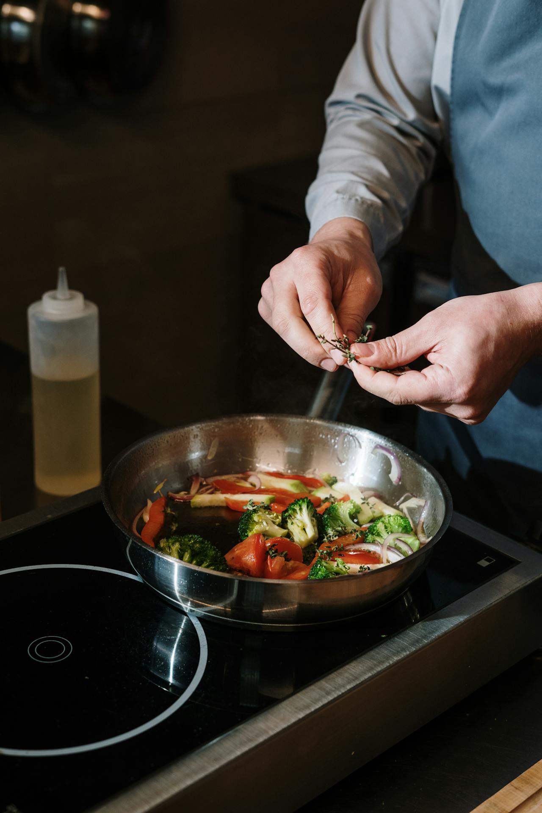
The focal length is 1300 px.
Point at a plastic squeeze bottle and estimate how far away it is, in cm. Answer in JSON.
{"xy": [64, 390], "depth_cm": 121.5}
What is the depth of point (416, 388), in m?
0.967
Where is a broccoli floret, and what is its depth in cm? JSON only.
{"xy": [194, 551], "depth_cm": 95.1}
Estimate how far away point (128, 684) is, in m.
0.871
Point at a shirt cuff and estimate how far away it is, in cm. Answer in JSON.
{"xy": [352, 211], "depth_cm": 120.5}
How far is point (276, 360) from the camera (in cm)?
120.9
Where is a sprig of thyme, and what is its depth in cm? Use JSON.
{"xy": [348, 344], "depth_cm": 101.2}
